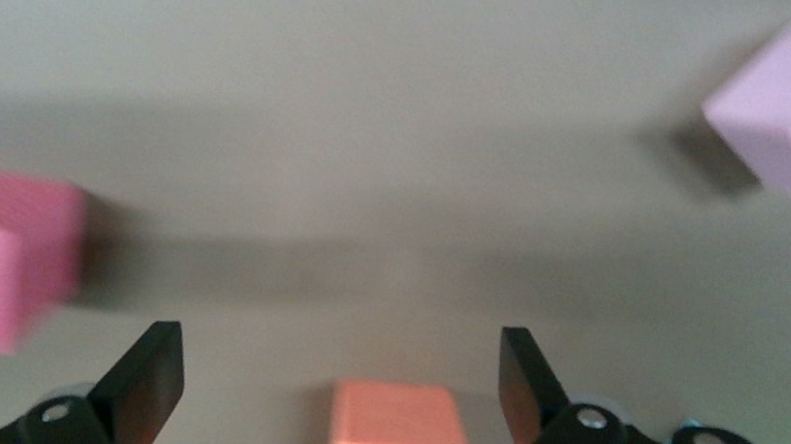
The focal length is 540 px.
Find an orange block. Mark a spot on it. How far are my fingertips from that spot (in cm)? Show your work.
Where the fingertips would meet: pixel (342, 353), depth ≈ 16.4 cm
Orange block: pixel (397, 433), depth ≈ 26.1 cm
Ahead = object depth - fingertip depth = 26.1 - 16.4 = 9.7 cm
Right of the fingertips ≈ 2.1 cm
Down from the fingertips ≈ 7.6 cm
Distance = √(ahead² + right² + down²) = √(9.7² + 2.1² + 7.6²) = 12.5 cm
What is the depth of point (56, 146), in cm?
26.9
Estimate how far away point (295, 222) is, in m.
0.283
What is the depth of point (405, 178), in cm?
28.0
